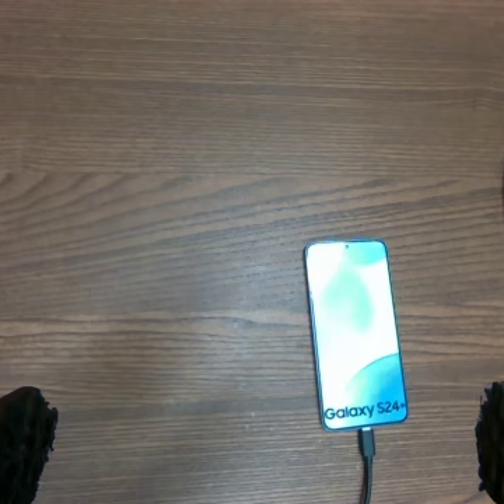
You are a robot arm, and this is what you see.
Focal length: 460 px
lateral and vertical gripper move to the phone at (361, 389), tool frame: right: 3.0 inches, down: 7.8 inches
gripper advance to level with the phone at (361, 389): 8.7 inches
